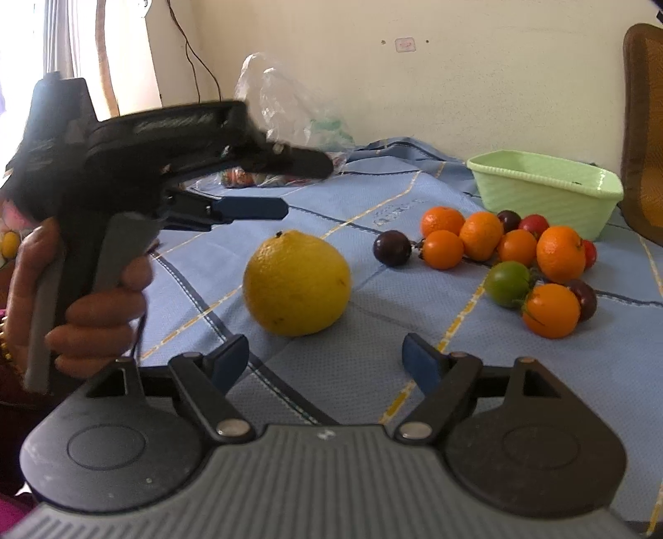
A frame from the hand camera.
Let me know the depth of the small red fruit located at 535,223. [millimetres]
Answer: 209 mm.
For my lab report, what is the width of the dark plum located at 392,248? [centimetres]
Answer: 2.9 cm.
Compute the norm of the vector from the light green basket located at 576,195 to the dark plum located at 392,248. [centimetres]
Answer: 17.9 cm.
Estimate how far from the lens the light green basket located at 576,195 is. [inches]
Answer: 7.8 in.
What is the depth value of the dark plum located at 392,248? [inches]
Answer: 9.0 in.
